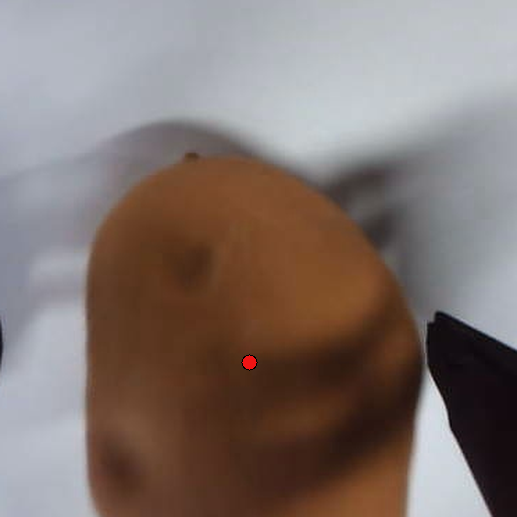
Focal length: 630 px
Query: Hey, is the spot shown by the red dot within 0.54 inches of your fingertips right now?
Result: no
